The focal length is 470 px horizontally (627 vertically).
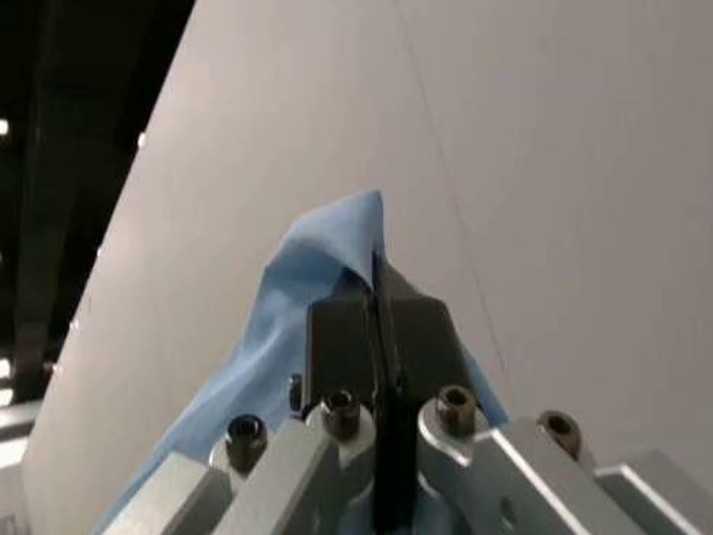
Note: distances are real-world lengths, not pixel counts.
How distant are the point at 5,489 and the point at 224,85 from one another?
192.31 inches

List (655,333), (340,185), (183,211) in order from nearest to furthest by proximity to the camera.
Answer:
(655,333)
(340,185)
(183,211)

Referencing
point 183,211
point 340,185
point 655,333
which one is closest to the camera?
point 655,333

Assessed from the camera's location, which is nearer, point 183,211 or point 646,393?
point 646,393

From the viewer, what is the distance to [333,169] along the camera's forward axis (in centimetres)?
84.1

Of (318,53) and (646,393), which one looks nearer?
(646,393)

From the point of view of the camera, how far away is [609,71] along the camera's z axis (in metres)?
0.516

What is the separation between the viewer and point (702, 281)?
0.459 meters

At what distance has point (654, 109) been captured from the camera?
48.6 cm

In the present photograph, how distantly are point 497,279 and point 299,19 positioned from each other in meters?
0.561

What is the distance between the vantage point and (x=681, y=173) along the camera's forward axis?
0.470m

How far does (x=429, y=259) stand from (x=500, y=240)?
0.367ft

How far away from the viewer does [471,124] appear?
2.092ft

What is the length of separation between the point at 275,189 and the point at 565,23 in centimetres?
59.0

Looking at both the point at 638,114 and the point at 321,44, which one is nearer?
the point at 638,114

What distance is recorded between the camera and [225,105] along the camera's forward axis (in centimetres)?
112.7

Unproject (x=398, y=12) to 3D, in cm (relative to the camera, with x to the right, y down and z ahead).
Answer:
(6.2, -29.0, 73.3)

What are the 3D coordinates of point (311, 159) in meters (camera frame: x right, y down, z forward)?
(-0.086, -0.152, 0.887)

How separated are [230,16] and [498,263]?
81.6 centimetres

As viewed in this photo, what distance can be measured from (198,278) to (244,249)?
0.260 meters

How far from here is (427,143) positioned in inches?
27.17

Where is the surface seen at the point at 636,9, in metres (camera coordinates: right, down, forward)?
(0.279, -0.193, 0.498)

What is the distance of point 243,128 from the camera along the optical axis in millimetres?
1064
